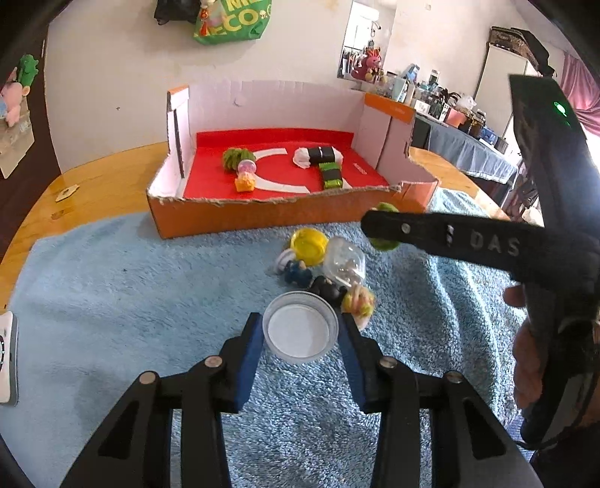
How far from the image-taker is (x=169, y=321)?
5.09 inches

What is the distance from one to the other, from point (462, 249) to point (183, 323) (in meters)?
0.154

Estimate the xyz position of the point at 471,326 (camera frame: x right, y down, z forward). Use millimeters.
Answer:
(141, 54, 146)

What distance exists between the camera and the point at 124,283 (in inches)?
5.49

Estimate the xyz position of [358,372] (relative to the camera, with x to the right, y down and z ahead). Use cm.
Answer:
(2.2, 4.2, 7.7)

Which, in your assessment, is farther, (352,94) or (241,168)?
(352,94)

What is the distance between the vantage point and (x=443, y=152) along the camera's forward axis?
0.772 meters

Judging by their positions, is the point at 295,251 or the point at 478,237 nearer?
the point at 478,237

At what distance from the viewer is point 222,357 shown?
0.081 m

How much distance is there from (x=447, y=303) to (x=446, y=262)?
57 mm

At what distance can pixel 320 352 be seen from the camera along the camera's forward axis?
0.118 m

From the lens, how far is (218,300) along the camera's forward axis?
145mm

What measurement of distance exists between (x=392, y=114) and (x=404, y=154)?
62mm

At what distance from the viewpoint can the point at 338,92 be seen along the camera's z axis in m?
0.284

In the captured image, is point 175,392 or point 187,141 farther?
point 187,141

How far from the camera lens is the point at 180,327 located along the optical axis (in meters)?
0.128

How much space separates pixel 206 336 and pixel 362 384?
98 millimetres

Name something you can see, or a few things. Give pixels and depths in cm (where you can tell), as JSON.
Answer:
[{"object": "open cardboard box", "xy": [263, 214], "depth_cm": 17.5}, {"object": "wooden table", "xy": [94, 184]}, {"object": "clear round lid", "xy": [300, 332]}, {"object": "blue towel", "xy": [113, 300], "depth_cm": 12.8}, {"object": "cluttered side table", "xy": [469, 146], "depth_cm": 77.0}]
